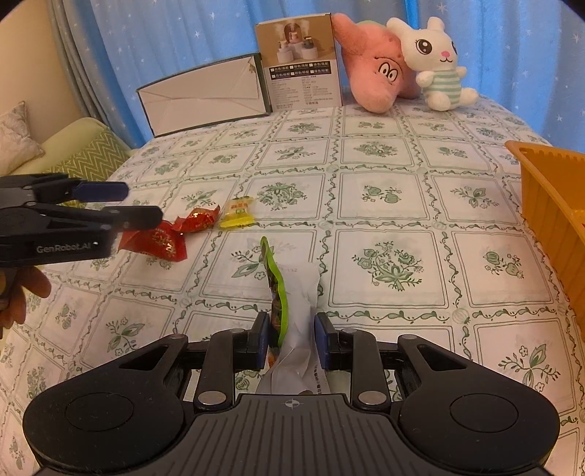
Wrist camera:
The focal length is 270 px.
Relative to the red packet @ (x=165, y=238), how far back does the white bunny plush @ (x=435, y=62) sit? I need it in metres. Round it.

0.09 metres

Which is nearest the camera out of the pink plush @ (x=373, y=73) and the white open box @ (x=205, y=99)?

the pink plush

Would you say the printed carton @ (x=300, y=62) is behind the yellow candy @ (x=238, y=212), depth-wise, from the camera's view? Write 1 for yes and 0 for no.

1

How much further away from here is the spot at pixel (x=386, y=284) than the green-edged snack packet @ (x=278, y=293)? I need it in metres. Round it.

0.05 metres

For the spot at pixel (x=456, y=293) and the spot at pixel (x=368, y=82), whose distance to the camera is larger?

the spot at pixel (x=368, y=82)

